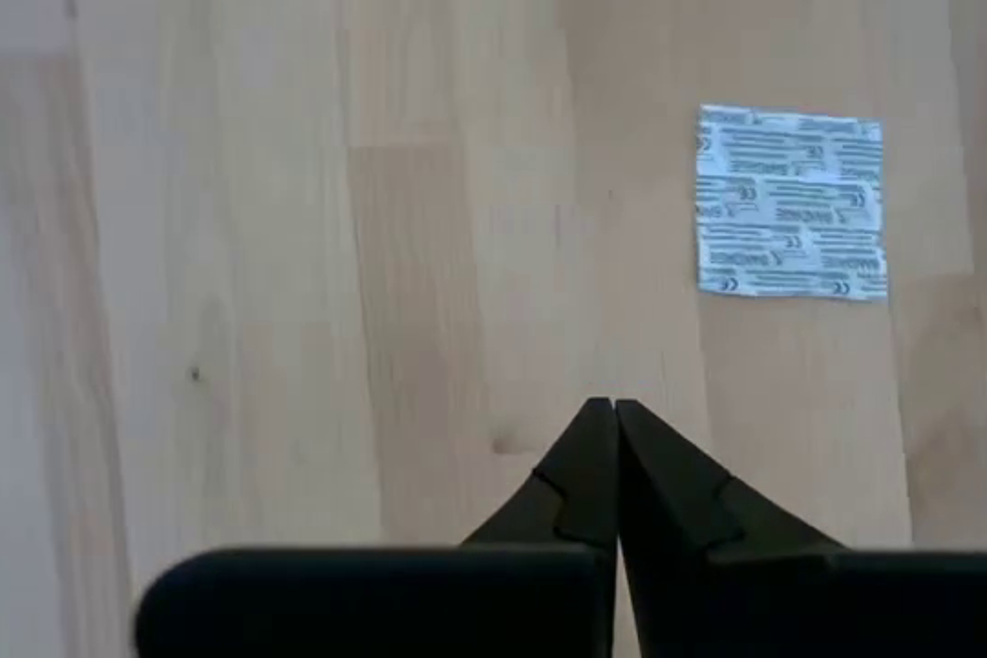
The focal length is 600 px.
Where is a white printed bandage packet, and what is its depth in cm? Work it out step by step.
Position in the image: (786, 165)
Opposite edges: (788, 295), (797, 114)
Size in the image = sqrt((797 - 788)^2 + (295 - 114)^2) = 181 px
Actual size: about 8.3 cm
Depth = focal length * actual size / size in the image = 600 * 8.3 / 181 = 27.5 cm
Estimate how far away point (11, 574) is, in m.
0.217
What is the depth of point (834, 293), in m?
0.266
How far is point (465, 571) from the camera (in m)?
0.035
